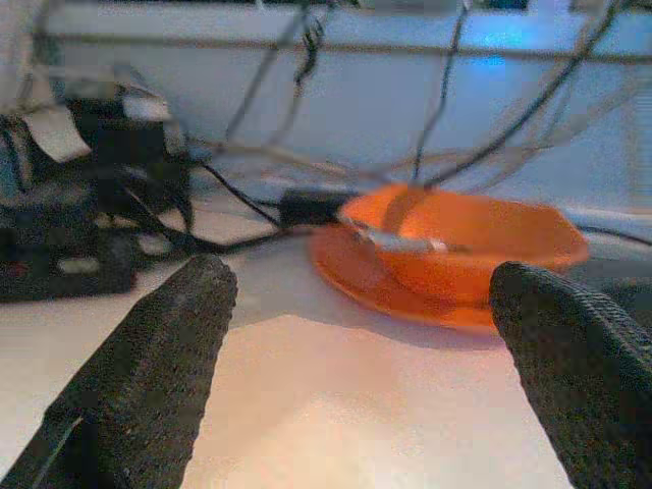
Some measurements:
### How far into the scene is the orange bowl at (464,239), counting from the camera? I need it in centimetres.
~38.6 centimetres

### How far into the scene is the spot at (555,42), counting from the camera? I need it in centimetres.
~40.2 centimetres

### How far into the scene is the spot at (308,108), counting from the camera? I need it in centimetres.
~49.5 centimetres

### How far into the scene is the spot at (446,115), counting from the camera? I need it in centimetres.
~45.6 centimetres

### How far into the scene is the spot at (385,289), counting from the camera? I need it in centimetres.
~31.1 centimetres

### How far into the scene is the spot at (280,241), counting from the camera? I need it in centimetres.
~42.4 centimetres

